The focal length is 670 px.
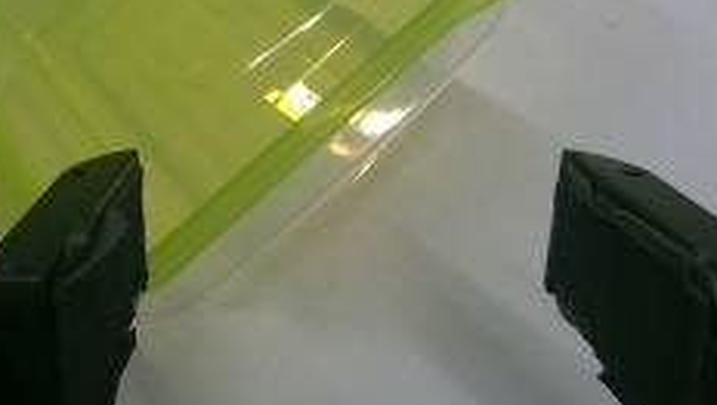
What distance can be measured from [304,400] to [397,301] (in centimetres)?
3.0

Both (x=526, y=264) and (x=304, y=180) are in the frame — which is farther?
(x=304, y=180)

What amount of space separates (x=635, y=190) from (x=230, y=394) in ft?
0.342

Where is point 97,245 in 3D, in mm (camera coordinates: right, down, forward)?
(-31, 5, 78)

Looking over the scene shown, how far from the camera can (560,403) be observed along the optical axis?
0.464 ft

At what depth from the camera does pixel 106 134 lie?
19.2cm

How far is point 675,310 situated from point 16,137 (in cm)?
18.9

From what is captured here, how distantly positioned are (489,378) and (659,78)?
0.266 feet

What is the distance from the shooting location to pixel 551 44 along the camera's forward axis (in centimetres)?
17.4

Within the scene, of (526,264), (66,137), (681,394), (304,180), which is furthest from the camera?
(66,137)

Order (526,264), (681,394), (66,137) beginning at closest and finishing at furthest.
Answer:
(681,394) < (526,264) < (66,137)

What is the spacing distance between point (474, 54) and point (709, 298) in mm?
117

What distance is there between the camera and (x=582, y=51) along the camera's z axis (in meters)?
0.172

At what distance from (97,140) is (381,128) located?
8.5cm

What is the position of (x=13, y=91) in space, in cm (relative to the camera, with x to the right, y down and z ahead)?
(-11.2, -3.6, 20.7)

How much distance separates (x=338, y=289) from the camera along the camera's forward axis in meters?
0.161

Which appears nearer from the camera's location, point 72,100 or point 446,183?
point 446,183

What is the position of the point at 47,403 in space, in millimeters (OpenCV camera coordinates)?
(-32, 21, 67)

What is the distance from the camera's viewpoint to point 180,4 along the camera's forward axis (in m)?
0.206

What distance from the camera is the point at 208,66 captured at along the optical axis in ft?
0.636

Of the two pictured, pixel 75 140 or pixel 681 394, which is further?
pixel 75 140

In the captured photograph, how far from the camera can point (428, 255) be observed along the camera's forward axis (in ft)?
0.523

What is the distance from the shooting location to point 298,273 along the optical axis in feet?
0.540
